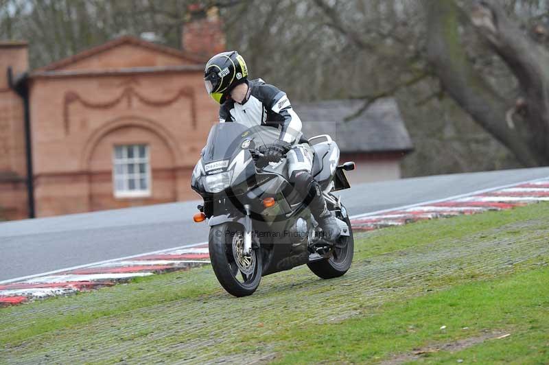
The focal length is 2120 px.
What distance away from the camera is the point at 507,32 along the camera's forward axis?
51750 mm

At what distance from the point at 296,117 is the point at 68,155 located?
57.3 metres

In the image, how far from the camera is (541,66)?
172ft

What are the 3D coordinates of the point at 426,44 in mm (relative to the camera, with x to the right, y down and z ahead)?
(4044, -3679, 56312)

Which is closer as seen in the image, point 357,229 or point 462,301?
point 462,301

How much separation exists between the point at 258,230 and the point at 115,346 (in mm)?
3241

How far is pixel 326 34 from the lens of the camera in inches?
3061

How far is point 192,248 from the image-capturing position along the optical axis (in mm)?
24687

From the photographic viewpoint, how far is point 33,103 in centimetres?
7444

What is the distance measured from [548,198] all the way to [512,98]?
30.2m

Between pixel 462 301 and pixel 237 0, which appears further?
pixel 237 0

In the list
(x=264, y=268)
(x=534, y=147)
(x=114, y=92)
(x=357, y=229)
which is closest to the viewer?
(x=264, y=268)

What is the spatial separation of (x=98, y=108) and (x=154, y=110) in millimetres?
1965

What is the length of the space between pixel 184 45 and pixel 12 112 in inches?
266

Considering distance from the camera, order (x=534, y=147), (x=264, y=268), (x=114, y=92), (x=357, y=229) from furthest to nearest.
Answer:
1. (x=114, y=92)
2. (x=534, y=147)
3. (x=357, y=229)
4. (x=264, y=268)

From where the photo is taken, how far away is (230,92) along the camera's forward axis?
17.3 m

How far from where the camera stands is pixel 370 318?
44.5 ft

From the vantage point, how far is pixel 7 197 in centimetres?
7600

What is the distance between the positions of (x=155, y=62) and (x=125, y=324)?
58054 millimetres

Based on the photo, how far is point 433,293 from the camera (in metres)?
14.8

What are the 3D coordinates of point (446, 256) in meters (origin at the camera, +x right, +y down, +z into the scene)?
(1.52, 0.65, 18.69)

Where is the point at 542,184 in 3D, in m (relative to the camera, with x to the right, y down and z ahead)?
(3.89, 0.03, 30.72)

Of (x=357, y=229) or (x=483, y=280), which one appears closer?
(x=483, y=280)
